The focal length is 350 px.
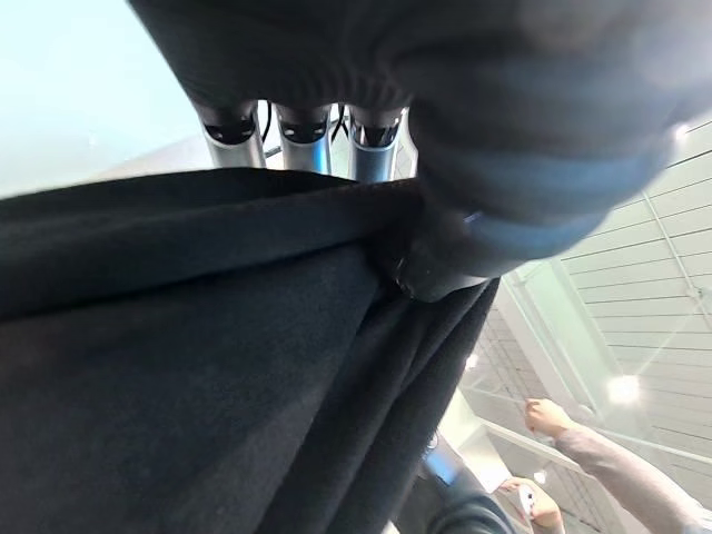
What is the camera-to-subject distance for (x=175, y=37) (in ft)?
0.205

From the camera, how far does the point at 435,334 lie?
105mm

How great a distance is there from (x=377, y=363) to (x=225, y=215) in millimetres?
53

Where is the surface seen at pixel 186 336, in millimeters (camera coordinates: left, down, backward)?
(38, 11, -75)

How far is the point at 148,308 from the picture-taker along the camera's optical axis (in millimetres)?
72

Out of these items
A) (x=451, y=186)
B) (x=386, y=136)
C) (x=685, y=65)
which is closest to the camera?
(x=685, y=65)

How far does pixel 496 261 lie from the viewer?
0.092m

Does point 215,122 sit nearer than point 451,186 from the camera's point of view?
No

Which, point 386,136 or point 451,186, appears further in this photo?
point 386,136

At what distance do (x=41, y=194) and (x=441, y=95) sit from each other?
0.087 metres

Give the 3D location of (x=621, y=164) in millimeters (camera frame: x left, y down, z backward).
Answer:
(-50, -24, -67)

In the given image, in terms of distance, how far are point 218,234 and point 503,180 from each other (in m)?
0.059

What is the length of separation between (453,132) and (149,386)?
0.077 m

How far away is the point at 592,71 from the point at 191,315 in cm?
8.4

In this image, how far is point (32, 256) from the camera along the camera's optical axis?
0.061 m

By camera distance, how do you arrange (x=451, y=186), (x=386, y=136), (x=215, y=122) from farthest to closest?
1. (x=386, y=136)
2. (x=215, y=122)
3. (x=451, y=186)

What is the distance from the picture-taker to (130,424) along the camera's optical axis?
6.5 cm

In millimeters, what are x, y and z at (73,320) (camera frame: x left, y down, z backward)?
(55, 6, -67)

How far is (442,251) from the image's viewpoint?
0.093 metres

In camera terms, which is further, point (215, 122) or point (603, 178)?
point (215, 122)

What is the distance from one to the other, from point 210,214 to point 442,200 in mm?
50

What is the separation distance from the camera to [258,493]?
7.1 cm

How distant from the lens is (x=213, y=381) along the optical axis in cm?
7.5
